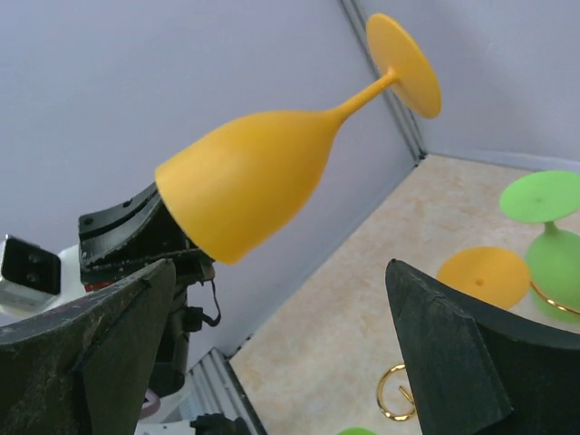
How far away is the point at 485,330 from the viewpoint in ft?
0.258

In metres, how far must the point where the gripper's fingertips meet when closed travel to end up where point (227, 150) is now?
0.092

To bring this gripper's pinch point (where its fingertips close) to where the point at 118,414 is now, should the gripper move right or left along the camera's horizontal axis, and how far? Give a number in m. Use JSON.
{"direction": "left", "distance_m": 0.045}

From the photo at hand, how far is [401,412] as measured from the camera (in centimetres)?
52.3

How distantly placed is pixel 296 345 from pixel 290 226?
10.85 inches

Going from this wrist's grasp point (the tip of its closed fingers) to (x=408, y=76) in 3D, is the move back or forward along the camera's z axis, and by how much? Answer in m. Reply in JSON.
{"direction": "forward", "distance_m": 0.065}

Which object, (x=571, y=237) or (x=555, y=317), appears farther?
(x=555, y=317)

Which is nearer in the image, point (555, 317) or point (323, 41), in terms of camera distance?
point (555, 317)

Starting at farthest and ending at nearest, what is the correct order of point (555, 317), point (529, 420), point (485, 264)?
point (555, 317), point (485, 264), point (529, 420)

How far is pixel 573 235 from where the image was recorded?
0.377 metres

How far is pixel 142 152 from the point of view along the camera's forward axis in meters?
0.651

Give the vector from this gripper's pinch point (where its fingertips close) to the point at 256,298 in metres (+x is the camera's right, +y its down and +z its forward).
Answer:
(-0.079, 0.170, 0.718)

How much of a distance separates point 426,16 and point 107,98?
23.44 inches

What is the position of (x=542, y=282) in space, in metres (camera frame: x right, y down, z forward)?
(0.286, 0.070, 0.398)

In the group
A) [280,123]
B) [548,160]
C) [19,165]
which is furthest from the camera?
[548,160]

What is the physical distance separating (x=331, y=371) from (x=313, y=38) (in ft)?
2.175

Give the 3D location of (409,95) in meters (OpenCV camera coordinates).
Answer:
(0.077, -0.081, 0.228)

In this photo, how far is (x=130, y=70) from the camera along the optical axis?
0.603m

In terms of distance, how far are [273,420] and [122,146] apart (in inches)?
22.09

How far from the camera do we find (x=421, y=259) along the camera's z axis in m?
0.693

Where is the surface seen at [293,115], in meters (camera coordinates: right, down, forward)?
(0.002, -0.066, 0.222)

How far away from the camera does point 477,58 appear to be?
644 mm

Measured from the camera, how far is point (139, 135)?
64.0cm

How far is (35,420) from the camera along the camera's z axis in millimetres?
68

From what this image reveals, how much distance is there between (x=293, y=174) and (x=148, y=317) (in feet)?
0.403

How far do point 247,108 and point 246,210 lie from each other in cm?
55.9

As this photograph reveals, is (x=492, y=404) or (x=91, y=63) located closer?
(x=492, y=404)
